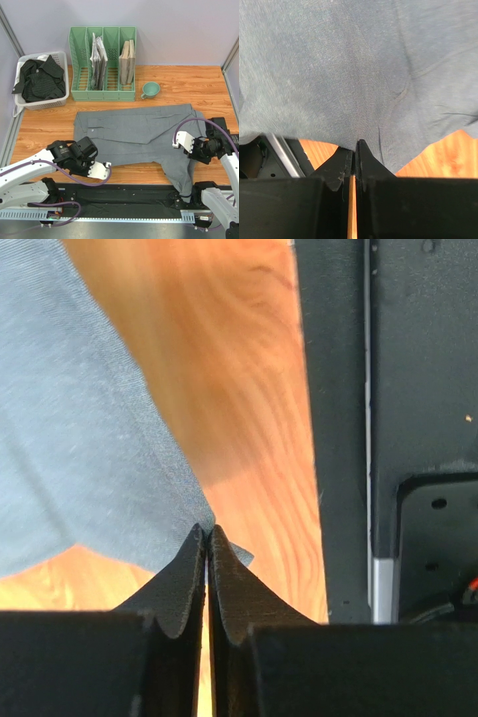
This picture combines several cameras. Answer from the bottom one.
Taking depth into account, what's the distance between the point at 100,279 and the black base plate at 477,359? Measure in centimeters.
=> I get 14.0 centimeters.
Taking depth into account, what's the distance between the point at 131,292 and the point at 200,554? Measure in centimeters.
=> I get 10.2 centimeters.
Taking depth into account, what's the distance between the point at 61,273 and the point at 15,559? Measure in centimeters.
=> I get 16.4 centimeters.
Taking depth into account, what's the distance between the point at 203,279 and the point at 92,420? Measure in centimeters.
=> I get 7.7 centimeters.
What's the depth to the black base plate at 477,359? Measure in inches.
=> Looks like 6.3 inches.
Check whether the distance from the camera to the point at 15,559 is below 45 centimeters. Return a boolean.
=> true
